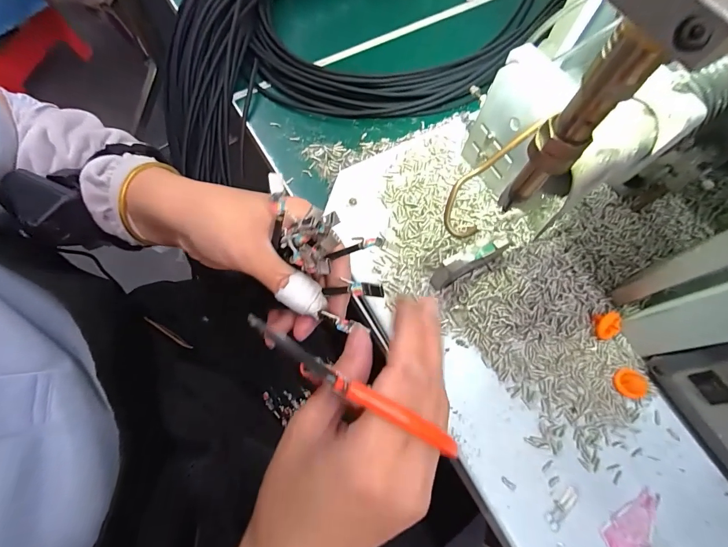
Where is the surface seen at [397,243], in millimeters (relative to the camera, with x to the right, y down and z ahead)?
(25, -23, 282)

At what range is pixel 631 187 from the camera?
0.293m

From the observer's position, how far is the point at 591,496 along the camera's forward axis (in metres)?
0.230

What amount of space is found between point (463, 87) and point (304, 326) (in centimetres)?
27.5

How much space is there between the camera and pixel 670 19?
0.090 m

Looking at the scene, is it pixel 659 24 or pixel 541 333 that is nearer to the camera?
pixel 659 24

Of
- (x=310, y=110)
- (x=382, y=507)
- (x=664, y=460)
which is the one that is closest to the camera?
(x=382, y=507)

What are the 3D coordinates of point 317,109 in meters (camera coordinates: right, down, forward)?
(-0.042, -0.149, 0.337)

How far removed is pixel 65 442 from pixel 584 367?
319mm

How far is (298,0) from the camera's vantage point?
1.355 feet

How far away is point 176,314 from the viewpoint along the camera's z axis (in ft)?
1.384

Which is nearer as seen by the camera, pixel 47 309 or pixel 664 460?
pixel 47 309

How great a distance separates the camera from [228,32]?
1.075ft

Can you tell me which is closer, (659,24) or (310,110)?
(659,24)

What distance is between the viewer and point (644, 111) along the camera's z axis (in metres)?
0.170

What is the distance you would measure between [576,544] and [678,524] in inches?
2.66

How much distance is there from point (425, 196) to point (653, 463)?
238 mm

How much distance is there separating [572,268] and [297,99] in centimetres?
27.3

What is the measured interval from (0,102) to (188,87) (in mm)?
130

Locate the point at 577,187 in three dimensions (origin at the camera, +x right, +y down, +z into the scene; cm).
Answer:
(10.2, -4.1, 17.7)

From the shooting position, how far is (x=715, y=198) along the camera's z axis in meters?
0.309

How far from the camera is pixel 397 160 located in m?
0.310

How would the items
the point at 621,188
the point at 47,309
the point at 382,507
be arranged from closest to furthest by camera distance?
the point at 382,507 < the point at 47,309 < the point at 621,188
